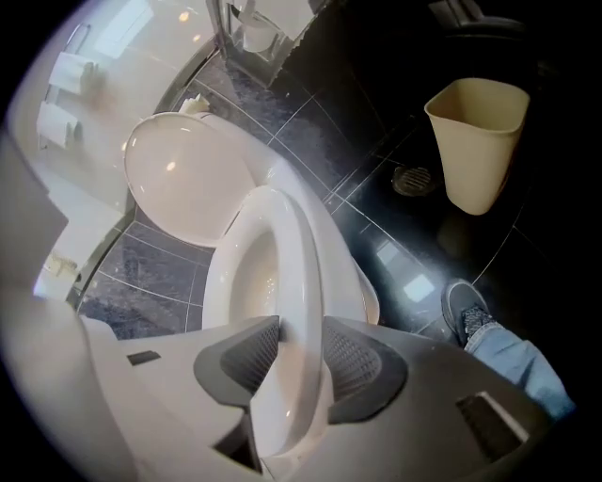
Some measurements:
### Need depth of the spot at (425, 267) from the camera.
In camera coordinates, the spot at (425, 267) has a depth of 36.3 centimetres.

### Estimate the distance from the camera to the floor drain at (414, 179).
The picture puts the floor drain at (414, 179) at a depth of 45.8 centimetres.

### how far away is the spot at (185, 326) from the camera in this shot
From the viewpoint of this photo, the spot at (185, 326) is 41.4 centimetres away.

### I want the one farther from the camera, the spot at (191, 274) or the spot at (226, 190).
Of the spot at (191, 274) and the spot at (226, 190), the more remote from the camera is the spot at (191, 274).

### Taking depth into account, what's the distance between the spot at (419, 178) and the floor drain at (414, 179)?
The estimated distance from the floor drain at (414, 179) to the spot at (419, 178) is 2.3 centimetres.

